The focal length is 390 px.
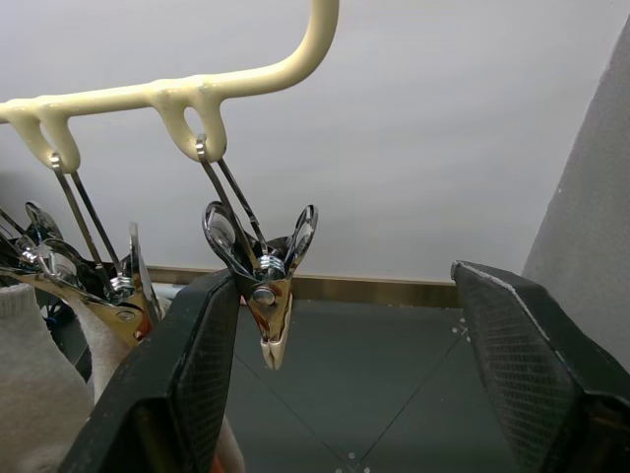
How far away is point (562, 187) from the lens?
771 mm

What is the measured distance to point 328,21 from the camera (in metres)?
0.10

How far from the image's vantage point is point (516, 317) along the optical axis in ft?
0.24

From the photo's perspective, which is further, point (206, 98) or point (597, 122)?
point (597, 122)

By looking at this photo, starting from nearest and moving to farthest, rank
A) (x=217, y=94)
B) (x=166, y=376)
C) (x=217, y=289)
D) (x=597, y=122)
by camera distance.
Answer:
(x=166, y=376) < (x=217, y=289) < (x=217, y=94) < (x=597, y=122)

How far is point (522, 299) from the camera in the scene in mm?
75

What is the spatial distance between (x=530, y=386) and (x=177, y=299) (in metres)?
0.07

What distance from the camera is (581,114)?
2.339 feet

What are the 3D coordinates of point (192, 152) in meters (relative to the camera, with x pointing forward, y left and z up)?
(0.131, 0.042, 0.027)

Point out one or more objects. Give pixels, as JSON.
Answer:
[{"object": "empty clip", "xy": [268, 307]}]

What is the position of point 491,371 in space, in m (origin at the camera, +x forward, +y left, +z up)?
(0.084, -0.039, -0.031)

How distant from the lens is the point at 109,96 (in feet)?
0.41

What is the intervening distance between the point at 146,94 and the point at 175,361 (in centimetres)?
9.4

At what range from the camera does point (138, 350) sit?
6.9cm

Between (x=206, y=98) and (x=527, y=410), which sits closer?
(x=527, y=410)

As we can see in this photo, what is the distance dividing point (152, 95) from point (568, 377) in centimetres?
13.1

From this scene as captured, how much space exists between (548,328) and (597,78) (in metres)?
0.80

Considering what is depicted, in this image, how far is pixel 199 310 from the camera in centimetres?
7.5
